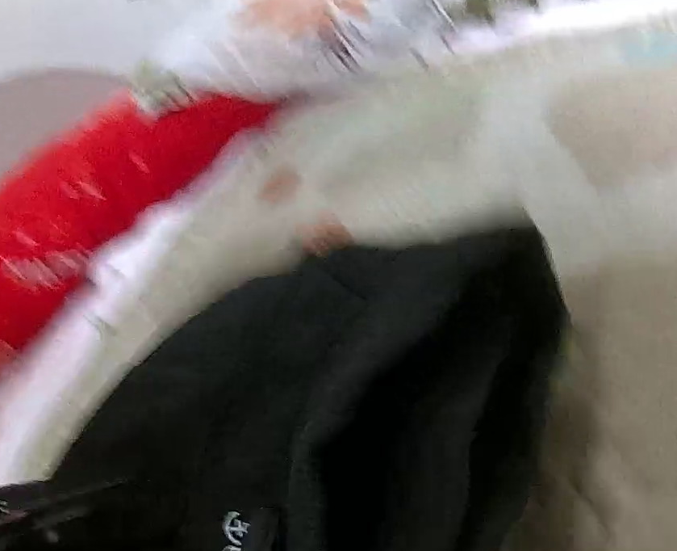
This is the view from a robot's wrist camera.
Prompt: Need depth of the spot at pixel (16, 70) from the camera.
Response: Approx. 1.445 metres

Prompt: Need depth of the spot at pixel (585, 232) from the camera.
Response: Approx. 0.170 metres

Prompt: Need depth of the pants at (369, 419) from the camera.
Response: Approx. 0.101 metres

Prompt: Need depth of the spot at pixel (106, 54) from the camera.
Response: Approx. 1.721 metres

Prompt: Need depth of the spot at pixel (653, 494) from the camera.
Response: Approx. 0.092 metres

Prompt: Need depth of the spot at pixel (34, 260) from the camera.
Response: Approx. 0.667 metres

